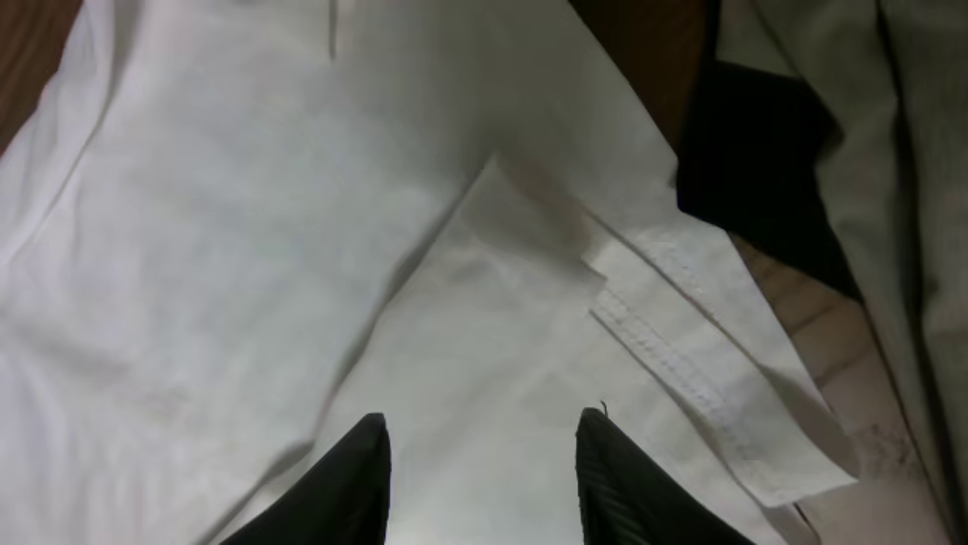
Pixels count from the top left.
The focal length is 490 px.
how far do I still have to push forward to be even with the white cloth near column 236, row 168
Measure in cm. 9.2 cm
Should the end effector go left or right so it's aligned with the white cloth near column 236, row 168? Left
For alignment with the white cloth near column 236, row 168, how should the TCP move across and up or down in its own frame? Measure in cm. Left by 8.3 cm, then up by 3.4 cm
